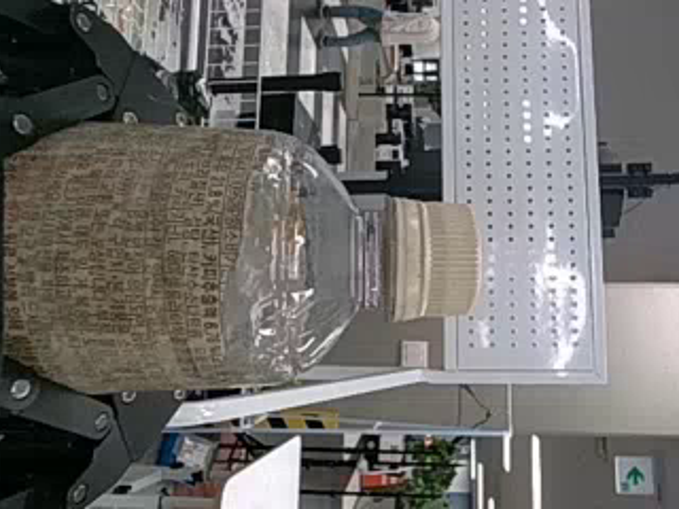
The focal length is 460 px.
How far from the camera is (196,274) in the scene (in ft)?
0.285

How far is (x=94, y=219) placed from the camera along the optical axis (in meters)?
0.090

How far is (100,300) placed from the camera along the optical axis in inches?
3.51

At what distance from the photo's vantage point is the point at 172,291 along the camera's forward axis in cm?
8.8

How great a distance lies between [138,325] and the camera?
3.53 inches

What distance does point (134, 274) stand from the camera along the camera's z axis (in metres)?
0.088
